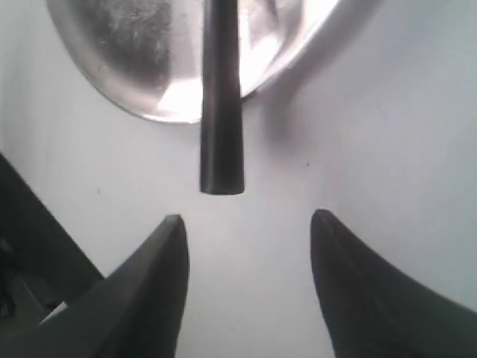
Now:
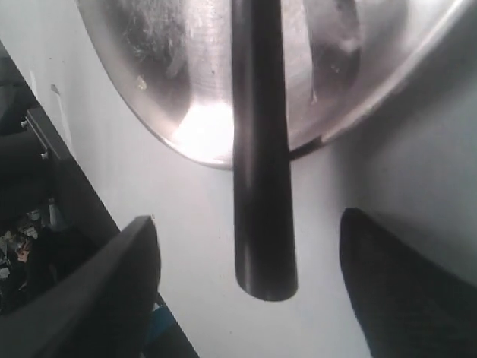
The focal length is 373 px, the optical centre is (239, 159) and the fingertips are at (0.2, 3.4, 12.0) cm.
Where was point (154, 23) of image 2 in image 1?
[121, 19]
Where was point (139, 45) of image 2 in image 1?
[103, 37]
